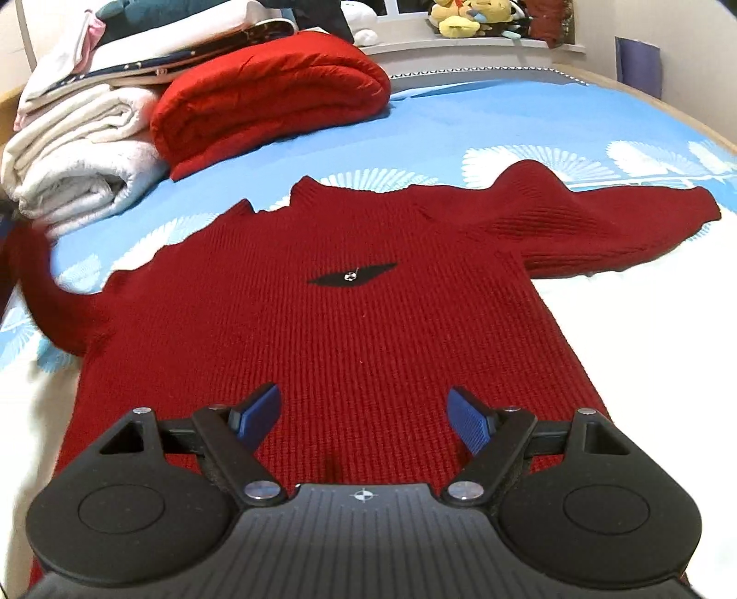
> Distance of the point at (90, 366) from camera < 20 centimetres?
No
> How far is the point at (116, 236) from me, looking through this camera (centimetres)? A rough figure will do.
60 centimetres
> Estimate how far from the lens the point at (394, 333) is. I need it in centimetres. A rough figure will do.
28 centimetres
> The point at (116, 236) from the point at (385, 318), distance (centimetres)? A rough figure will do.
66 centimetres
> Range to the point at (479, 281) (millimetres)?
293 millimetres
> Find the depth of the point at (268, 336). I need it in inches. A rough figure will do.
12 inches
